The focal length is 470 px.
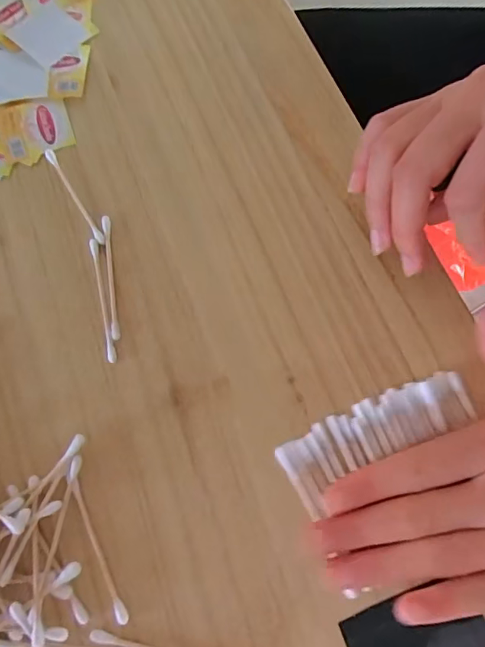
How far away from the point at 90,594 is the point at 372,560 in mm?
127

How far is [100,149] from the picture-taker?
0.283 metres

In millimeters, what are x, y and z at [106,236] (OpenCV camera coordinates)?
(-77, -49, 263)

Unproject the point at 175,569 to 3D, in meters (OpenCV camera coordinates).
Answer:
(-0.031, 0.113, 0.216)

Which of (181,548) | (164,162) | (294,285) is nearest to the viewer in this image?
(181,548)

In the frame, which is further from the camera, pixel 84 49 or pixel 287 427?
pixel 84 49

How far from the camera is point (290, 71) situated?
289 mm

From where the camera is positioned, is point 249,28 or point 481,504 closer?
point 481,504

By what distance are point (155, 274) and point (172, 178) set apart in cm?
6.1

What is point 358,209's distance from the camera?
10.20 inches

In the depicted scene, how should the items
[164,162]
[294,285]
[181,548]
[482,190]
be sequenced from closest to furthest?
[482,190]
[181,548]
[294,285]
[164,162]

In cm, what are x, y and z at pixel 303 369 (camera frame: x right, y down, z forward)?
(3.1, 2.4, 23.8)

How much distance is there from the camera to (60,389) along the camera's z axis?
24.2cm

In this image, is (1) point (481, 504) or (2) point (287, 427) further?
(2) point (287, 427)

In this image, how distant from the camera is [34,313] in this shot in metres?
0.255

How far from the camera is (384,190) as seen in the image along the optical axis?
0.705 ft

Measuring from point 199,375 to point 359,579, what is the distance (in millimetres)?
117

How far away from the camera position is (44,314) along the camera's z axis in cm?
25.5

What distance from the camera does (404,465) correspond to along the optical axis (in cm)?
21.1

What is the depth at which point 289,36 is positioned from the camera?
11.73 inches

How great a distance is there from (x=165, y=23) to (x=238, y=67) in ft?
0.212

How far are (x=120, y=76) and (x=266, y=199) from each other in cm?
13.0

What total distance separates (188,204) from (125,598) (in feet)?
0.658
